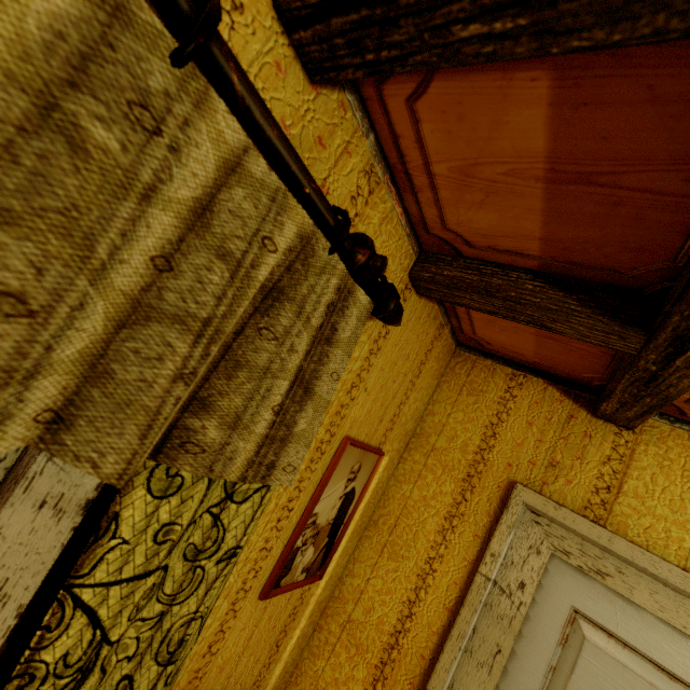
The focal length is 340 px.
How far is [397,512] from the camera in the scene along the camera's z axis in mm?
1817

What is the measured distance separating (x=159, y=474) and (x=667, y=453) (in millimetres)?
1904

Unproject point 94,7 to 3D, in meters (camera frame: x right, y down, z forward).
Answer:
(-0.23, -0.31, 0.32)

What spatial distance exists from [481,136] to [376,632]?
80.5 inches

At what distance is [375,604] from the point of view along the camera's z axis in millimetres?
1698

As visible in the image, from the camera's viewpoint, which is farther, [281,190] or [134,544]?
[134,544]

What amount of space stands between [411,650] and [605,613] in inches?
32.5

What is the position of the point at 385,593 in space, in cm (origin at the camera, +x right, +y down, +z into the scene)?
(20, 122, 170)

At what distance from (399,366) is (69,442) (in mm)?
1218

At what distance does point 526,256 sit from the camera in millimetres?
1026

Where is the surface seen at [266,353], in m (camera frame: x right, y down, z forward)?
(-0.14, 0.01, 0.63)

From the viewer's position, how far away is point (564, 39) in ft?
1.43

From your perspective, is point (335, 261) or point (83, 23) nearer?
point (83, 23)

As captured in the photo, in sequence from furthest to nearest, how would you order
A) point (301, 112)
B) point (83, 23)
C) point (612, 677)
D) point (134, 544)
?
point (612, 677) → point (301, 112) → point (134, 544) → point (83, 23)

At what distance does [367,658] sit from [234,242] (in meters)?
2.00

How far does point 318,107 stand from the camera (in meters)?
0.73

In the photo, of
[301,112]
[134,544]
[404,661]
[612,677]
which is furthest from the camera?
[404,661]

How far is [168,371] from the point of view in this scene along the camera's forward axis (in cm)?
45

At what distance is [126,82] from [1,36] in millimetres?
91

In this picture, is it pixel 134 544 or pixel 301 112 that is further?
pixel 301 112

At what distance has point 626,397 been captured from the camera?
125cm

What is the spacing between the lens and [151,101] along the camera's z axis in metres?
0.37

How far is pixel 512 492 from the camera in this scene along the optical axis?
62.6 inches
